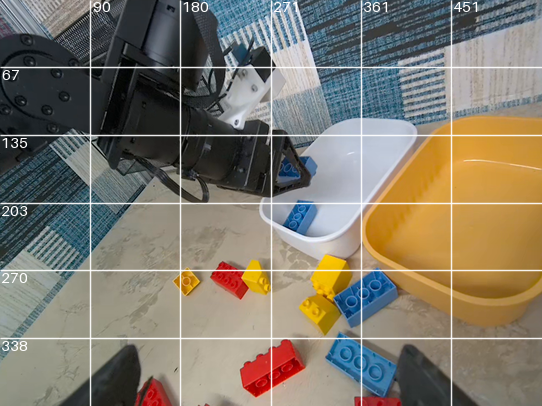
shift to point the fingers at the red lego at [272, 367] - right: 0.6 cm, down: 18.8 cm
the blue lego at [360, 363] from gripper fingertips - 23.4 cm
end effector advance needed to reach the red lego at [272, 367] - 13.1 cm
